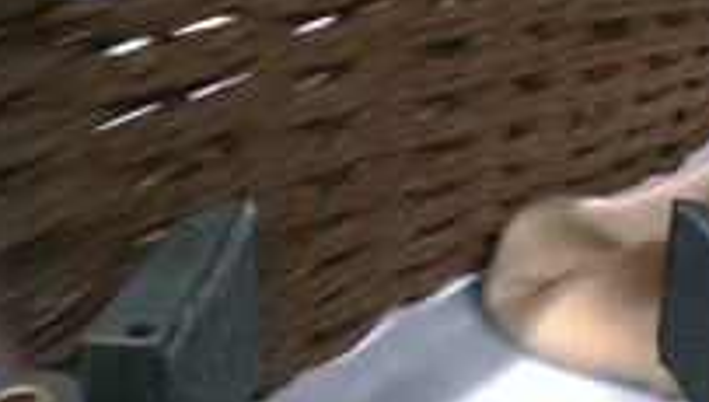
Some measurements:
basket wall (x, y): x=344, y=57
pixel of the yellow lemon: No yellow lemon in this image.
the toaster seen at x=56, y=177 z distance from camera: No toaster in view.
the spot at x=532, y=43 z distance from camera: 15.5 cm.
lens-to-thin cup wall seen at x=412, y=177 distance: Not in view.
